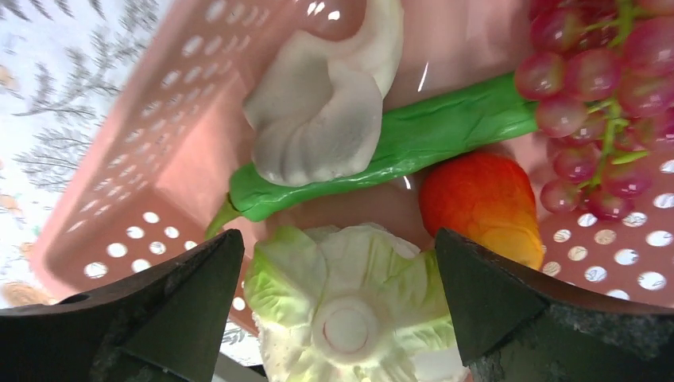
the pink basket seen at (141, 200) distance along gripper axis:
45mm
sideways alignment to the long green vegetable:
right by 66mm
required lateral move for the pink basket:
left
